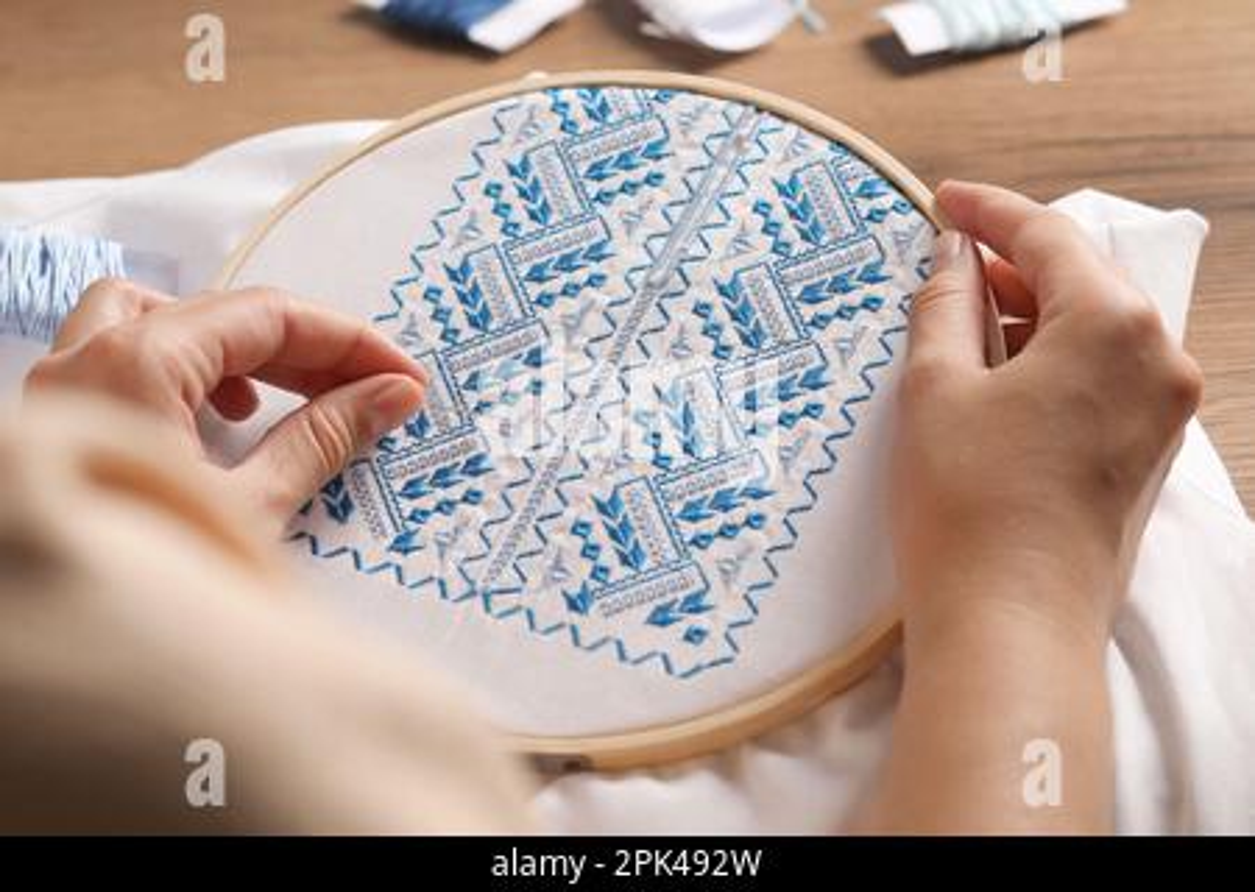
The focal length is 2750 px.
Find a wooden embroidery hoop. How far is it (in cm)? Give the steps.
Location: (796, 684)
Opposite edges: (573, 76), (740, 740)
Size in pixels = sqrt((740 - 573)**2 + (740 - 76)**2) = 685 px
Real size ~ 18.5 cm
Distance from the camera = focal length * real size / size in pixels = 2750 * 18.5 / 685 = 74.3 cm
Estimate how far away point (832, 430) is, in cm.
77.1
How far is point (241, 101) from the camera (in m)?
1.000
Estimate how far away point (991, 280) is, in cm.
79.5
